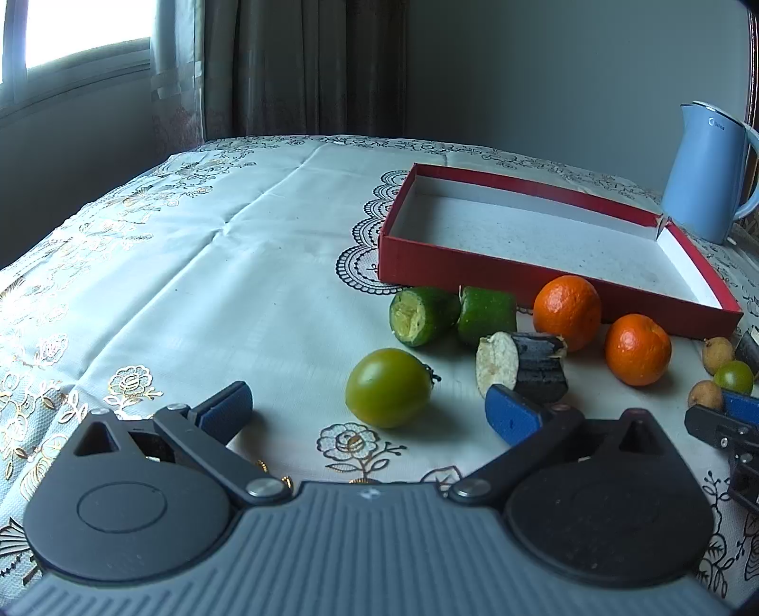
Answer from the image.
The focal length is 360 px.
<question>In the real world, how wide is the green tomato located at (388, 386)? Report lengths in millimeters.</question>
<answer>32</answer>
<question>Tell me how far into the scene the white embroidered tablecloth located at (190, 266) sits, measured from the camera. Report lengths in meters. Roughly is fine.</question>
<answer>0.25</answer>
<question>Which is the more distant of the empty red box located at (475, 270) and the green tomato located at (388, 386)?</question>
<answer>empty red box</answer>
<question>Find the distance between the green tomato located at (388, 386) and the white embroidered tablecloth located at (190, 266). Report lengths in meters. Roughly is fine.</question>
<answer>0.19</answer>
